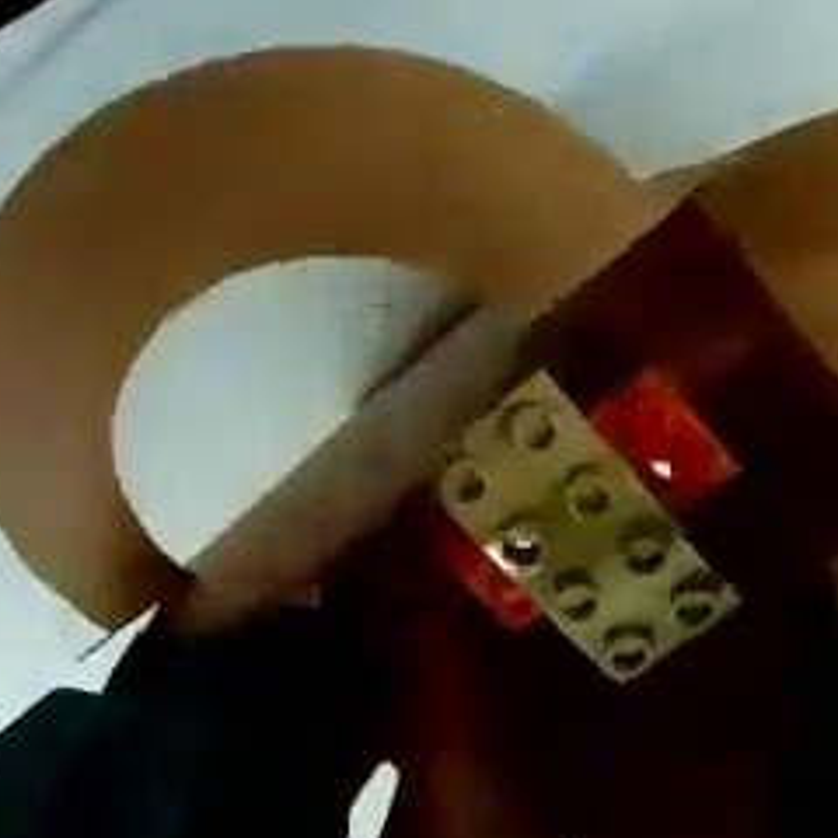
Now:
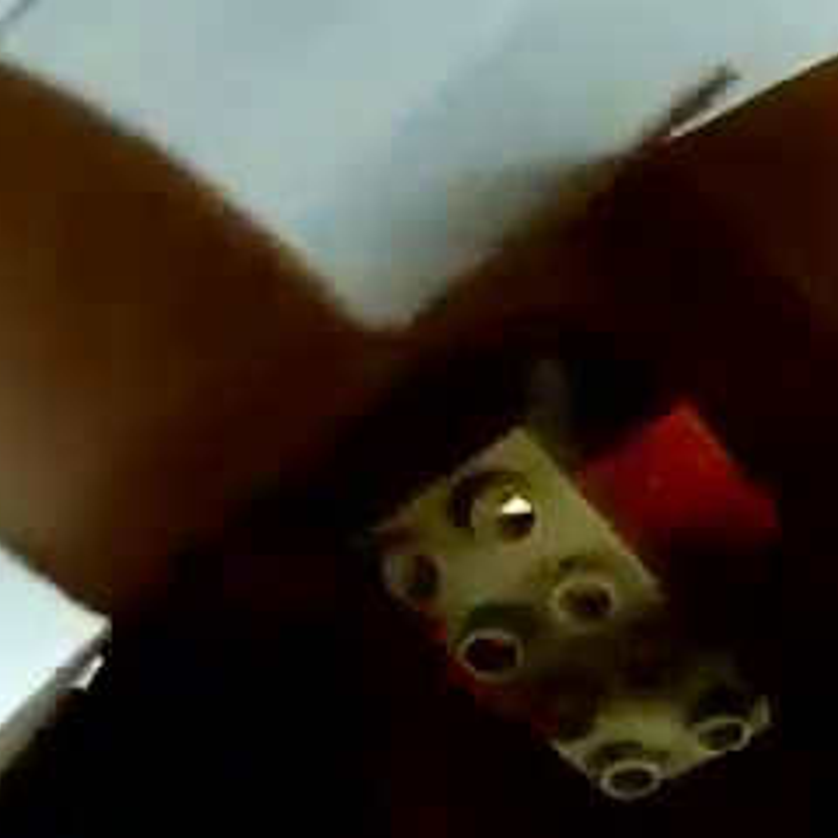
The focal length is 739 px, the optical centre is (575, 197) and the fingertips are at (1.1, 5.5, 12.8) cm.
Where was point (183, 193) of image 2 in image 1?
[212, 223]
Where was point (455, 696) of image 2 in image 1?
[481, 612]
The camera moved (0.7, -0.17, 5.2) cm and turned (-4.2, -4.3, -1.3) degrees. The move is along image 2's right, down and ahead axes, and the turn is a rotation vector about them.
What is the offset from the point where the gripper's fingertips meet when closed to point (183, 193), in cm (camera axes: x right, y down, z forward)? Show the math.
In image 1: (212, 223)
Lens distortion: too large to triangulate
Depth by eye ≈ 14.8 cm
Right of the camera ≈ -8.7 cm
Down from the camera ≈ -0.1 cm
From the fingertips = (right, down, depth) - fingertips = (-8.7, -0.1, 14.8) - (1.1, 5.5, 12.8) = (-9.8, -5.6, 2.0) cm
Between the fingers? no
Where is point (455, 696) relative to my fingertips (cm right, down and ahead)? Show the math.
In image 1: (481, 612)
Lens distortion: too large to triangulate
Depth by eye ≈ 9.2 cm
Right of the camera ≈ -1.8 cm
Down from the camera ≈ 7.6 cm
From the fingertips = (right, down, depth) - fingertips = (-1.8, 7.6, 9.2) - (1.1, 5.5, 12.8) = (-2.9, 2.1, -3.6) cm
Between the fingers? no
